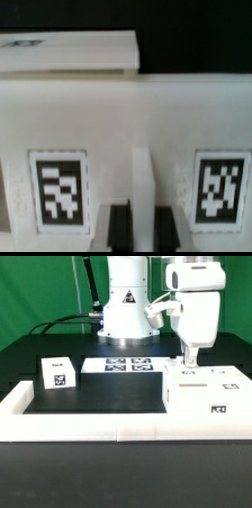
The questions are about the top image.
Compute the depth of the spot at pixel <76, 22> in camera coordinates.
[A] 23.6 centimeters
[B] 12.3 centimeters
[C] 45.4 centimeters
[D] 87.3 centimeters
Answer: [B] 12.3 centimeters
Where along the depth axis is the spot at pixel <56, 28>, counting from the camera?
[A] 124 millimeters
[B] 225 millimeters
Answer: [A] 124 millimeters
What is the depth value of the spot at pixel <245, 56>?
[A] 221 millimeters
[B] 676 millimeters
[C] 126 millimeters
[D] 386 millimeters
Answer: [C] 126 millimeters
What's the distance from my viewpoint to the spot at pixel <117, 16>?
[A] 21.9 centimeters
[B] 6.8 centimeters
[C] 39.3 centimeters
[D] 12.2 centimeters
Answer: [D] 12.2 centimeters
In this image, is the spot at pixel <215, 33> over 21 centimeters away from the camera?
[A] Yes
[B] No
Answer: [B] No
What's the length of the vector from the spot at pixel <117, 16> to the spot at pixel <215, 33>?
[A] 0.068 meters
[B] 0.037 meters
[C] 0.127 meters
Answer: [A] 0.068 meters
